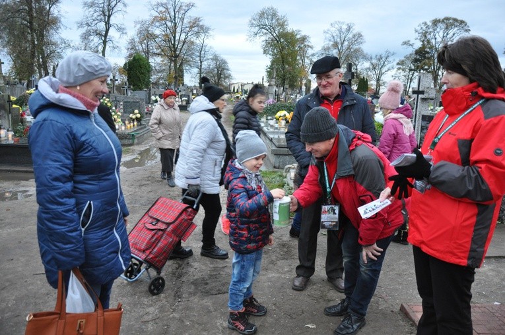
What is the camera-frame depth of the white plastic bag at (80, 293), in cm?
201.6
